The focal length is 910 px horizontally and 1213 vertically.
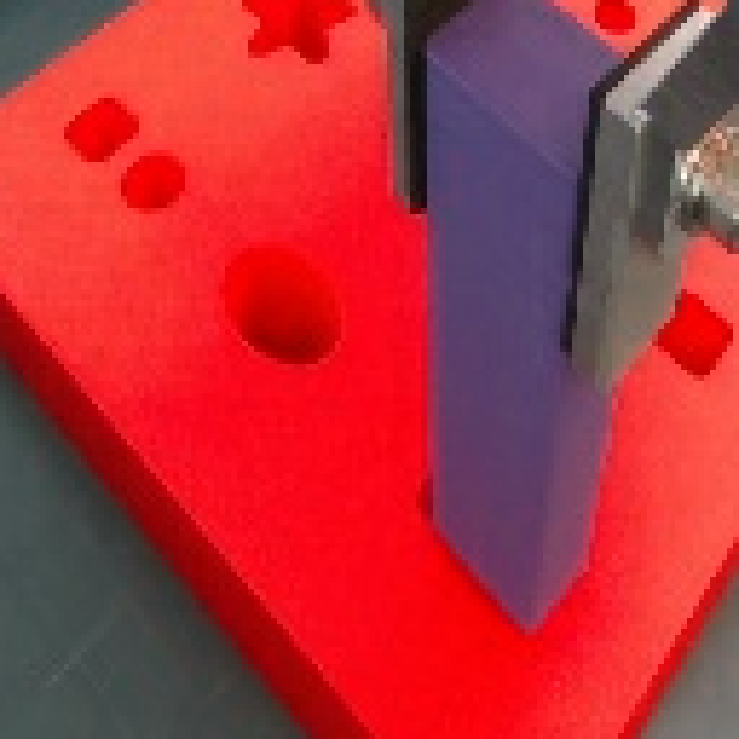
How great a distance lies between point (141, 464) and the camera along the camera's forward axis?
0.232 metres

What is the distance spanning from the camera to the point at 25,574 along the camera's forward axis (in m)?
0.271

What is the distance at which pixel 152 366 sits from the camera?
9.53 inches

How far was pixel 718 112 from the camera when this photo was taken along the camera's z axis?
10.5cm

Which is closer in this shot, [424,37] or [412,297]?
[424,37]

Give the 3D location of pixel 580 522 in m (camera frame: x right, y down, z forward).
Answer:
(0.044, 0.024, 0.183)

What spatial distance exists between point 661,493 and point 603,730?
50 mm

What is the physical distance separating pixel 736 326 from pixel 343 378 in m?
0.108

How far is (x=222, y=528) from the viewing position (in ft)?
0.717

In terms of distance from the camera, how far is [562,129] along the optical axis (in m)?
0.126

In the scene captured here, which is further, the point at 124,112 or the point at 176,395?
the point at 124,112

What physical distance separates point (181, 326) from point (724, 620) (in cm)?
16.6

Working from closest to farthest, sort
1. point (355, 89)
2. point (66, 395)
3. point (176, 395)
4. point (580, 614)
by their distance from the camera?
point (580, 614) → point (176, 395) → point (66, 395) → point (355, 89)

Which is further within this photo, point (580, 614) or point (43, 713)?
point (43, 713)

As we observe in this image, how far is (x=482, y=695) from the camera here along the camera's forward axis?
0.642ft

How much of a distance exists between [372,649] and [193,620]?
0.078 metres

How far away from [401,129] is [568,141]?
31mm

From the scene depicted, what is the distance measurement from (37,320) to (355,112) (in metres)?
0.103

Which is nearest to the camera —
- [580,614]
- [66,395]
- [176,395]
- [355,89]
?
[580,614]

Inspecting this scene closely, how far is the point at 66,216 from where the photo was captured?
10.58 inches

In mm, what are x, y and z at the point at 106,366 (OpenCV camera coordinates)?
(-67, 0, 243)

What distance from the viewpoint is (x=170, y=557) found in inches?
10.35

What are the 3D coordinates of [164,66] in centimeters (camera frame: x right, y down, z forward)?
(-6.4, -7.2, 29.8)
